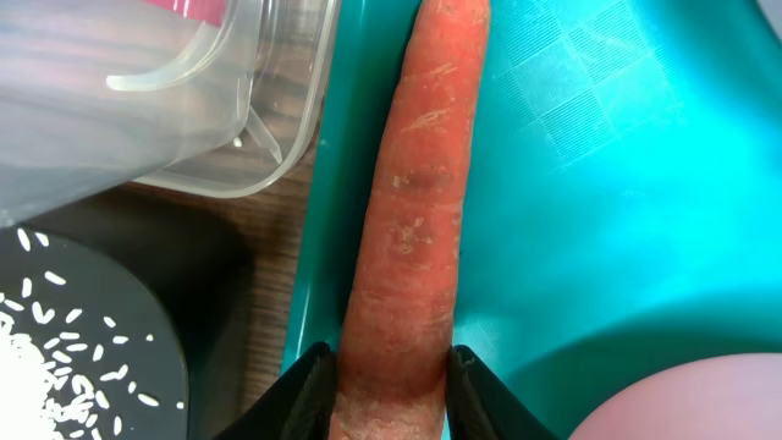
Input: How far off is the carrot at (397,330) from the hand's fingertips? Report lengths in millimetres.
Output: The gap from the gripper tips to the carrot at (397,330) is around 18 millimeters.
